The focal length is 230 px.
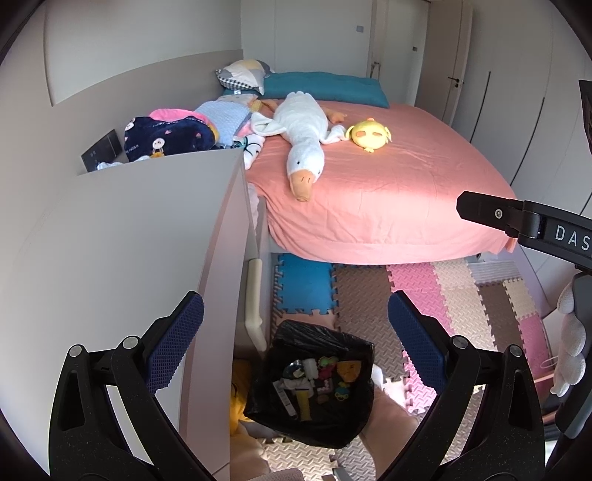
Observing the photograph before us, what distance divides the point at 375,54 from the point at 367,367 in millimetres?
4320

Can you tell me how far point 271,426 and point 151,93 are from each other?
1.24m

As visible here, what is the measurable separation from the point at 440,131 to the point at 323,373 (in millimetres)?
1736

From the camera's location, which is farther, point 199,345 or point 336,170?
point 336,170

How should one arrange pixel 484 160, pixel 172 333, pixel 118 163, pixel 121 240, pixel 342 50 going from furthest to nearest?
pixel 342 50, pixel 484 160, pixel 118 163, pixel 121 240, pixel 172 333

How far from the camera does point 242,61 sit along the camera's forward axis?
1497 mm

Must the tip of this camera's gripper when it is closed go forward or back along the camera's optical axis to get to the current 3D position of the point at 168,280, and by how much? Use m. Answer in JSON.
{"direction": "forward", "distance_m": 0.070}

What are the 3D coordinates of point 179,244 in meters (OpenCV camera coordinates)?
(-0.133, 0.009, 0.233)

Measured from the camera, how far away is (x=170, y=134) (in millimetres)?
519

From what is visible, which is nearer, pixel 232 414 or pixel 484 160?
pixel 232 414

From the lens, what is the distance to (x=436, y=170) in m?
0.93

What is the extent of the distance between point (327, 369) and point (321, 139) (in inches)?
37.68

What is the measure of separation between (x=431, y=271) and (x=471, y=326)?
1.256 feet

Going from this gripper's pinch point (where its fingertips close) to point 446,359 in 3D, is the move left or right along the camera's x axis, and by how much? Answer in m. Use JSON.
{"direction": "right", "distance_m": 0.050}

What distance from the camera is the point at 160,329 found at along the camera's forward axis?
0.237 feet

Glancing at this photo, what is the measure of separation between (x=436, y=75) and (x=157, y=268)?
3.33 m

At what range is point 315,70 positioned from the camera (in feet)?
7.52

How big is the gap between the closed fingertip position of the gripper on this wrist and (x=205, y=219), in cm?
17.9

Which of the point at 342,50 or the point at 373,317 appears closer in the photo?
the point at 373,317

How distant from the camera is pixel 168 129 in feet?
1.72

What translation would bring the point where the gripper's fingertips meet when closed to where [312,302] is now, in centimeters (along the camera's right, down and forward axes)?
(6.8, 26.2, 85.8)

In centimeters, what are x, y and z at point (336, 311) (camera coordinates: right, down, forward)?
(16.8, 32.7, 94.2)

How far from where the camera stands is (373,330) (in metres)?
0.88

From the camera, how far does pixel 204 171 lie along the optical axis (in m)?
0.34

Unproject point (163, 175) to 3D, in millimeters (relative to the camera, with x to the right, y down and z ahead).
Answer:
(-228, -103, 332)

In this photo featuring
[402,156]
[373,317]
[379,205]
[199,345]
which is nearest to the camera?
[199,345]

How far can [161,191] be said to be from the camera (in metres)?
0.30
